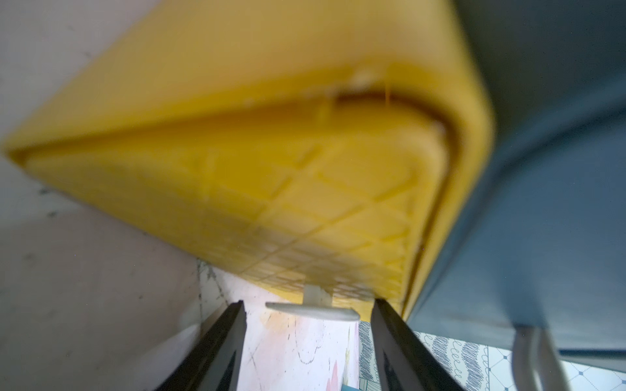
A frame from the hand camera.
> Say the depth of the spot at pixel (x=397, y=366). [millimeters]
73 millimeters
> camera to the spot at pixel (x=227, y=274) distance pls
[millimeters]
99 millimeters
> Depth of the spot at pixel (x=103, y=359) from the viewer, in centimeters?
5.6 centimeters
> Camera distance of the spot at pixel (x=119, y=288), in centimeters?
6.0 centimeters
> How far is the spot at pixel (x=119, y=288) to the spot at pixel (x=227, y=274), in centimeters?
4.3 centimeters
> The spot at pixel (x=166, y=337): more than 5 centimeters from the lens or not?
Yes
